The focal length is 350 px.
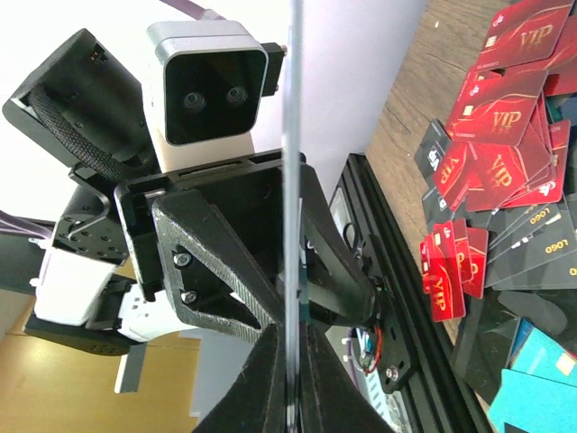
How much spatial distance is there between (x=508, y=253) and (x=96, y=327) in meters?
0.441

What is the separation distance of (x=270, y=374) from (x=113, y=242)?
0.246 metres

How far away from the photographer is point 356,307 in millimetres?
143

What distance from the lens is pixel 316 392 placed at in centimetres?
6.0

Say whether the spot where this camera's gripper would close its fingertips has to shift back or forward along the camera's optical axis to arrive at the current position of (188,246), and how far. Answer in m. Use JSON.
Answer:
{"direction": "forward", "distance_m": 0.044}

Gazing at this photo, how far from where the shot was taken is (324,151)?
65.1 cm

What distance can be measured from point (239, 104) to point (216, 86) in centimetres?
1.5

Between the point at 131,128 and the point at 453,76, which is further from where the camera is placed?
the point at 453,76

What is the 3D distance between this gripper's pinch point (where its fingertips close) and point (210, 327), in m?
0.073

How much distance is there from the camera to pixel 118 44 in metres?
0.495

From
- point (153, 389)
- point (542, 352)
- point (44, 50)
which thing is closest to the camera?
point (542, 352)

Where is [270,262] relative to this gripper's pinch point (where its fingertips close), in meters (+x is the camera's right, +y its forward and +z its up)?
(-0.011, 0.102, 0.008)

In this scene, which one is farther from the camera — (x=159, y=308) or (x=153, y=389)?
(x=153, y=389)

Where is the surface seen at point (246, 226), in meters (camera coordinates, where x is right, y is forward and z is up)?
(-0.021, 0.181, -0.005)

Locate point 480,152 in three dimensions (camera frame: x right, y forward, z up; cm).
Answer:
(16.1, 29.0, 5.3)

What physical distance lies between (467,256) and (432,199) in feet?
0.289

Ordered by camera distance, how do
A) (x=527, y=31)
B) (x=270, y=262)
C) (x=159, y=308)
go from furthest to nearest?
(x=159, y=308) → (x=527, y=31) → (x=270, y=262)

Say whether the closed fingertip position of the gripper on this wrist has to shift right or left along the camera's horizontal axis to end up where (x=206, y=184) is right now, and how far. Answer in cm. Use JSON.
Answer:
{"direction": "left", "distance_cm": 3.8}

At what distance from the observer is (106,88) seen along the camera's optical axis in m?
0.190

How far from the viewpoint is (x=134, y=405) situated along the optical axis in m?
2.919

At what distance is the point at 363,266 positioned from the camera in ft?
1.545

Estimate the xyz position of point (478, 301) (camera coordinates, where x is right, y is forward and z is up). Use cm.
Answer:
(15.3, 27.9, -6.8)

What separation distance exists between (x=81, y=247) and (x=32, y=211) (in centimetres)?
53.5

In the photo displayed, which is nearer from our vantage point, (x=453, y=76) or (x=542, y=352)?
(x=542, y=352)

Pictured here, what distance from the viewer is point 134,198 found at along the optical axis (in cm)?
15.8

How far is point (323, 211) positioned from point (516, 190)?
0.561ft

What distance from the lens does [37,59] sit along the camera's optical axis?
1.646ft
